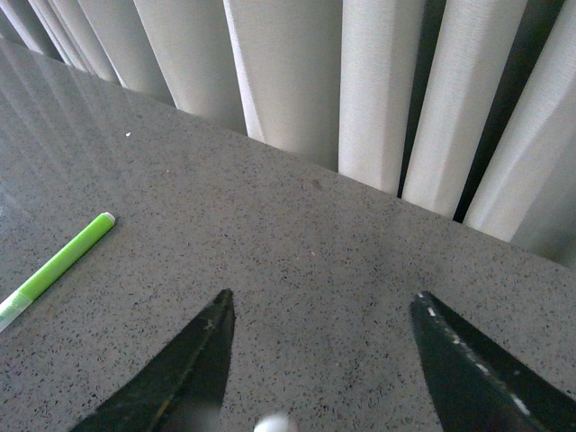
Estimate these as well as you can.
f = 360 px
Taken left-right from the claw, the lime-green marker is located 23 centimetres left.
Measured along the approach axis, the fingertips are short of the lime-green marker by 15 centimetres.
